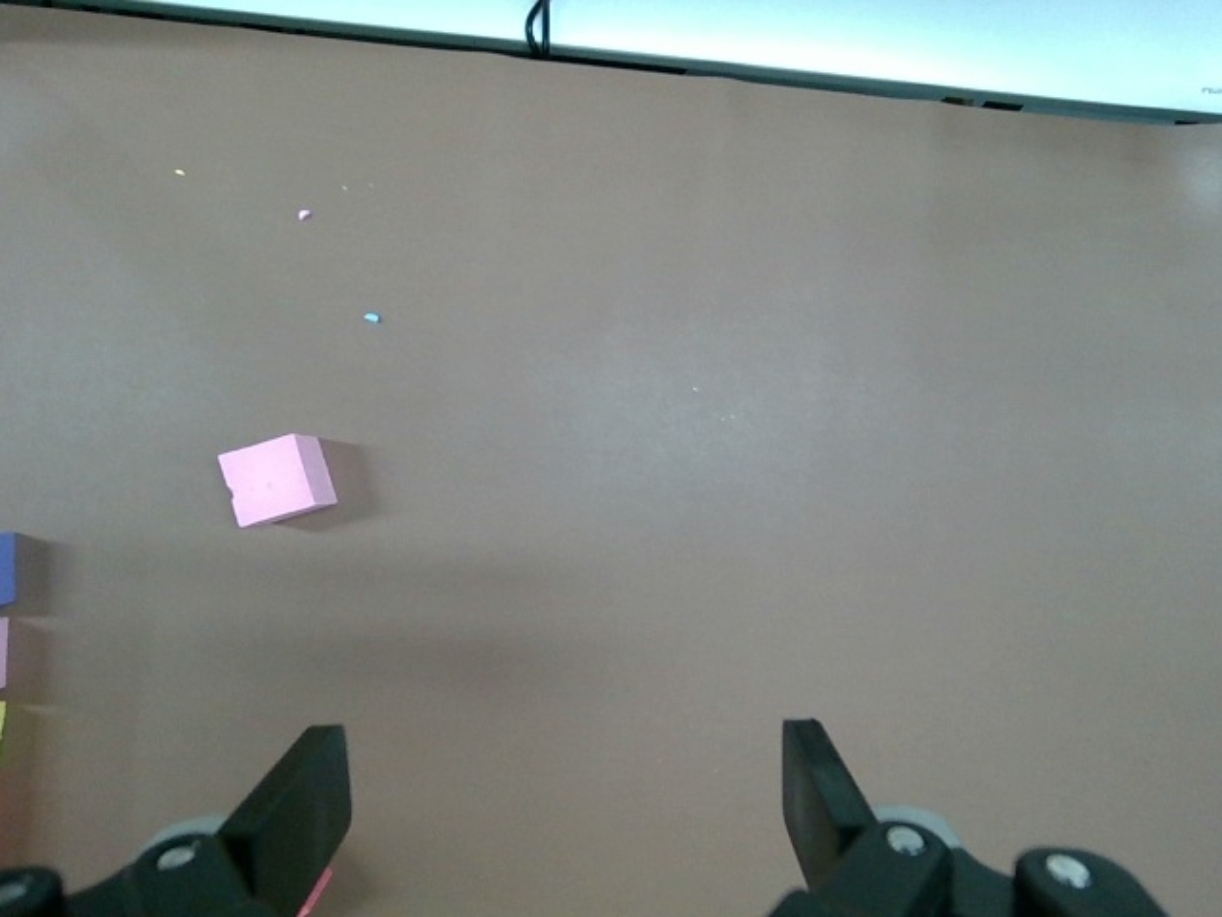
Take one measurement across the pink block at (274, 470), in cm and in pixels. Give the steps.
True span ≈ 6.0 cm
Edge pixels: (266, 442), (288, 516)
Apparent span = sqrt((288 - 266)^2 + (516 - 442)^2) = 77 px
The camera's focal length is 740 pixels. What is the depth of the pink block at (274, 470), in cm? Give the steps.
Depth = focal length * true span / apparent span = 740 * 6.0 / 77 = 57.7 cm
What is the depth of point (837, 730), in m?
0.65
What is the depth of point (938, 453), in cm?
66.2
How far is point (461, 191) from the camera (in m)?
0.65
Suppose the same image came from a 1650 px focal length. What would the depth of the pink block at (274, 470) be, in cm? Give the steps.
Depth = focal length * true span / apparent span = 1650 * 6.0 / 77 = 128.6 cm
